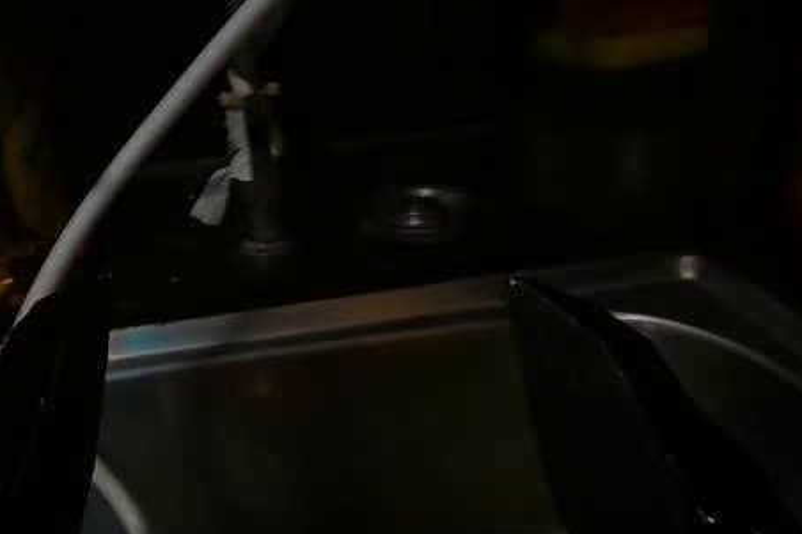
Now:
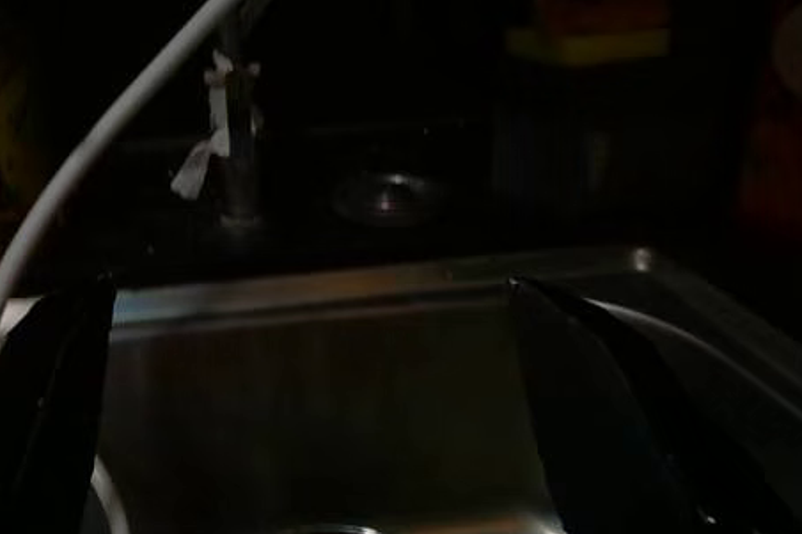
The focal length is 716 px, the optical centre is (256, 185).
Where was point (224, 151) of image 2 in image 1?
[244, 174]
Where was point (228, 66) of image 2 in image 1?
[244, 88]
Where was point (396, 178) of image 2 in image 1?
[424, 191]
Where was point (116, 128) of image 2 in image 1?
[132, 166]
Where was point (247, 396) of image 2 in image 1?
[281, 428]
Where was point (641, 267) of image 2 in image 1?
[687, 275]
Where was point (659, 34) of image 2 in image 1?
[697, 30]
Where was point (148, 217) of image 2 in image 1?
[170, 243]
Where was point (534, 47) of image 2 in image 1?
[565, 49]
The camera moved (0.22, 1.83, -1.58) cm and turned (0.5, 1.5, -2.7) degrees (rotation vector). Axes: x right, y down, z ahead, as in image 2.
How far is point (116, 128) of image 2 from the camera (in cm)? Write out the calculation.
Same point in image 1: (132, 166)
Lens distortion: small
Corrected for the turn = (132, 166) rotated by (-0.5, -1.5, 2.7) degrees = (114, 166)
Parallax in y = 166 - 128 = 38 px
Pixels from centre = 166 - 185 = -19 px
Depth = (focal length * move down - pixels from centre * move ahead) / parallax = (716 * 1.83 - (-19) * (-1.58)) / 38 = (1310.28 - 30.02) / 38 = 1280.26 / 38 = 33.7 cm
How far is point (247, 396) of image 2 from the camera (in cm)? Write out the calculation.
Same point in image 1: (281, 428)
Lens distortion: small
Corrected for the turn = (281, 428) rotated by (-0.5, -1.5, 2.7) degrees = (251, 435)
Parallax in y = 435 - 396 = 39 px
Pixels from centre = 435 - 185 = 250 px
Depth = (focal length * move down - pixels from centre * move ahead) / parallax = (716 * 1.83 - 250 * (-1.58)) / 39 = (1310.28 - (-395)) / 39 = 1705.28 / 39 = 43.7 cm
